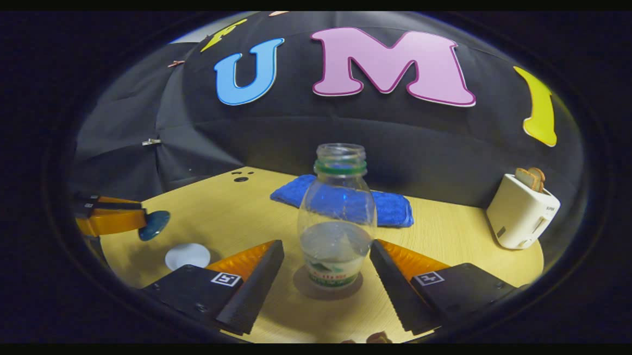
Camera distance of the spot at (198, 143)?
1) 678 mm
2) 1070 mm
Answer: 1) 678 mm
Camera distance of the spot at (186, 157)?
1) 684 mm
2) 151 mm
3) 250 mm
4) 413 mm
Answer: 1) 684 mm
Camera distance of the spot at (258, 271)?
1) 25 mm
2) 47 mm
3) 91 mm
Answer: 3) 91 mm
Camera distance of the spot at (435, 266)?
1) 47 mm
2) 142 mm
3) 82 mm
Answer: 3) 82 mm
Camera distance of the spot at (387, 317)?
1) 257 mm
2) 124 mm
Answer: 2) 124 mm
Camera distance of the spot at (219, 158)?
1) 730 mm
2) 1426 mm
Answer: 1) 730 mm
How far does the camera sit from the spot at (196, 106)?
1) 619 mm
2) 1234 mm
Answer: 1) 619 mm
